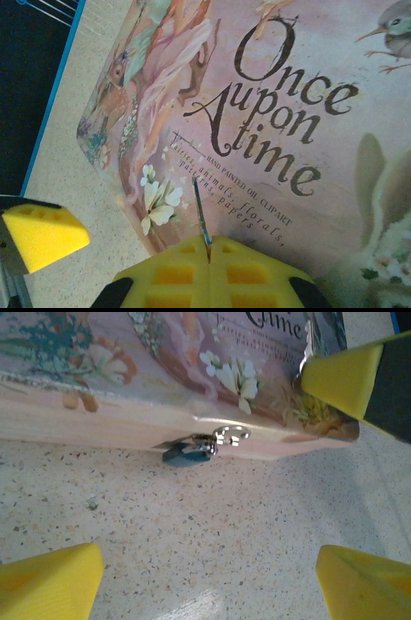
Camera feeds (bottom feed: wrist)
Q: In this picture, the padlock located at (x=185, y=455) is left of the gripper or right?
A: I'd say left.
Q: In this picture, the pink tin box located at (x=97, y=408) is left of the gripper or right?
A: I'd say left.
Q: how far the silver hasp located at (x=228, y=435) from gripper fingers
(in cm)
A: The silver hasp located at (x=228, y=435) is 6.7 centimetres away.
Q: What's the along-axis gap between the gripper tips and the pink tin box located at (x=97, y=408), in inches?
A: The pink tin box located at (x=97, y=408) is 1.2 inches ahead.
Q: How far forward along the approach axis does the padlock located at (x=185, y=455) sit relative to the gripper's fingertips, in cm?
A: Roughly 7.2 centimetres ahead of the tips.
